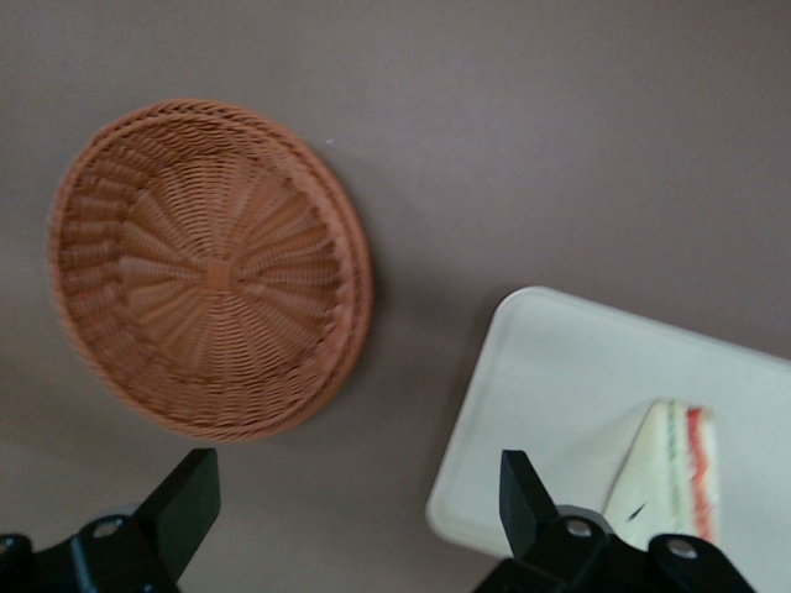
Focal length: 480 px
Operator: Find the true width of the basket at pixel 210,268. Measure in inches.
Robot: 11.5
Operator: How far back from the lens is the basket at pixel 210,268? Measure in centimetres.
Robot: 45.0
